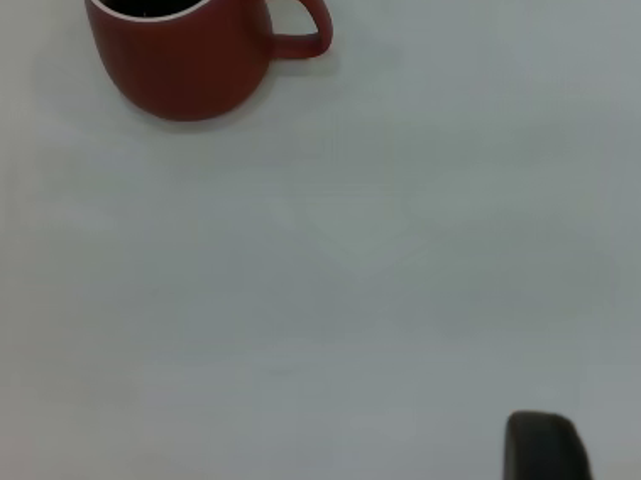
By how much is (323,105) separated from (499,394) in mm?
197

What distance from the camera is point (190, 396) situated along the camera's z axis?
1.681ft

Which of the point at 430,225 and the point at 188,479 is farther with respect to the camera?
the point at 430,225

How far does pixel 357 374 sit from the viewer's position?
0.512m

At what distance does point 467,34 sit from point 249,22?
0.465 ft

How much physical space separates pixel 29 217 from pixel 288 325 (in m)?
0.158

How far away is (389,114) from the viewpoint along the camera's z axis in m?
0.587

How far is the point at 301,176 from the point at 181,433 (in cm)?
15.5

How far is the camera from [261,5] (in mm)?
560

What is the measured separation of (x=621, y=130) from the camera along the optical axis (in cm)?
57.2

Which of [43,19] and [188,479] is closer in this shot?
[188,479]

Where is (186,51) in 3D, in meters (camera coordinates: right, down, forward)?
(-0.069, -0.097, 0.529)

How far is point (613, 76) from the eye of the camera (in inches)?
23.25

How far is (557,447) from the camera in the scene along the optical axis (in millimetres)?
116

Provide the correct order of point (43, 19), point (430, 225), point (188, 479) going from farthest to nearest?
point (43, 19) → point (430, 225) → point (188, 479)

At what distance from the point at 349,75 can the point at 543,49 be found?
11.6 centimetres

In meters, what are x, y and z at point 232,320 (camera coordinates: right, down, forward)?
(-0.045, 0.041, 0.531)

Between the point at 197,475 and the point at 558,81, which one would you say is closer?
the point at 197,475

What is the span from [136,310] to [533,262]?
0.208 m

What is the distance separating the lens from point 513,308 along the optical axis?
52.4 centimetres

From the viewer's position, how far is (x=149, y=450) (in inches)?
19.72

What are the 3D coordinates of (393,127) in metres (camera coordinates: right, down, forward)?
(0.041, -0.064, 0.583)

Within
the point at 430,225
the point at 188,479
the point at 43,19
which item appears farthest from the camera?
the point at 43,19
